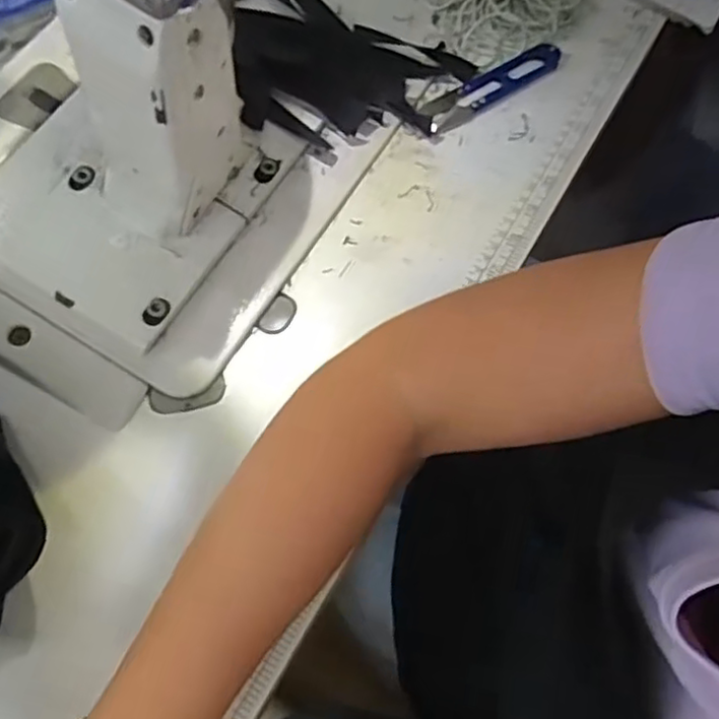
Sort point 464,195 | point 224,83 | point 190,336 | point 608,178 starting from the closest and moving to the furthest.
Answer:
point 224,83 → point 190,336 → point 464,195 → point 608,178

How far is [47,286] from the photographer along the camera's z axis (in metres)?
0.392

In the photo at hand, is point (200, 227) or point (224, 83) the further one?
point (200, 227)

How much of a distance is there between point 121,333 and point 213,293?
56 millimetres

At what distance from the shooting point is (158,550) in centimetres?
36.5

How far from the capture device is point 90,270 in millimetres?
394

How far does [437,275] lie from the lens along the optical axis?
421 mm

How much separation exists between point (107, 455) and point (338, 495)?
152 mm

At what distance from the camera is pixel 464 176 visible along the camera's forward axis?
448mm

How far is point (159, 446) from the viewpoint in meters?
0.384

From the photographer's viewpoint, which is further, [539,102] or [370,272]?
[539,102]

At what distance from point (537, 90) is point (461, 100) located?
52 mm

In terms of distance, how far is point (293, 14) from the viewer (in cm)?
46.1

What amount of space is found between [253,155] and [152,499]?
21.1 cm

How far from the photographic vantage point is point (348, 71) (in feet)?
1.459

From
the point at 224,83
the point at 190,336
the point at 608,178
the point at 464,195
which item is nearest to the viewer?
the point at 224,83

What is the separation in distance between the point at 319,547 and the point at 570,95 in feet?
1.143

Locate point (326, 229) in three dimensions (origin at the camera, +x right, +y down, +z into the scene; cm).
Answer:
(-2.1, -8.1, 43.3)

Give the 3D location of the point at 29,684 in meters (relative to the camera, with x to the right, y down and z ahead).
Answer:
(-0.158, 0.156, 0.334)

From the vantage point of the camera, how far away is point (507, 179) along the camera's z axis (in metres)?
0.448

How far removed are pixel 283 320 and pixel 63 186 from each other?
0.153m

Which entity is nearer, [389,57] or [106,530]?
[106,530]

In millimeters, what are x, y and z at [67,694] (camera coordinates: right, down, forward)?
(-140, 160, 333)
